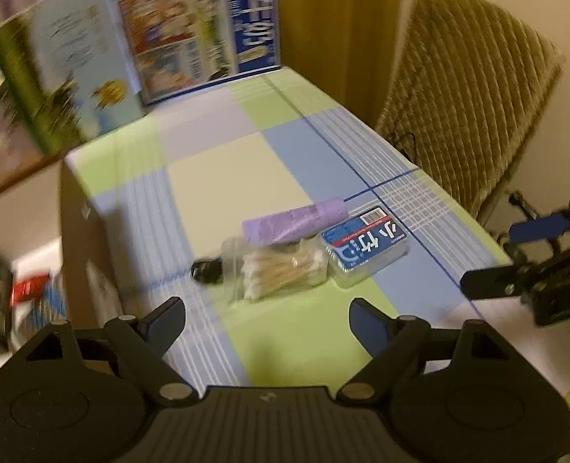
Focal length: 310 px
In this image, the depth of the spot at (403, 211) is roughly 0.345 metres.
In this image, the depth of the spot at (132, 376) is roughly 0.064 metres.
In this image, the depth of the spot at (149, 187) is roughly 0.378 metres.
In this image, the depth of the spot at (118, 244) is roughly 0.325 metres.
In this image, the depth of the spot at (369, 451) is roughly 0.043 metres.
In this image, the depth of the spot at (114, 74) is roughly 0.396 metres.
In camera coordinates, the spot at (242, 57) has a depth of 0.518 metres.
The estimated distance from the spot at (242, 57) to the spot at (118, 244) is 0.411 metres.
